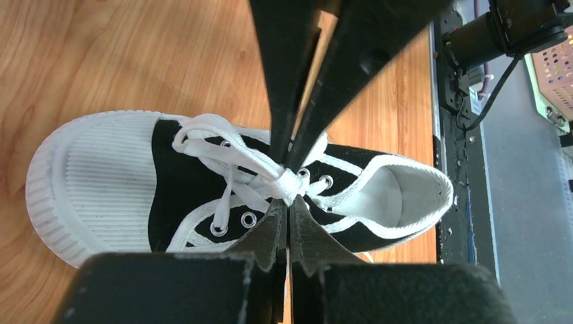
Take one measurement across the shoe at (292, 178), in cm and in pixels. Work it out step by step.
Real size ≈ 22.5 cm
Edge pixels: (25, 193), (437, 170)
Apparent size = √((437 - 25)² + (193 - 170)²) = 413 px
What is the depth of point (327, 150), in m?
0.172
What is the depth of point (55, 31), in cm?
16.6
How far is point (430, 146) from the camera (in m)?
0.363
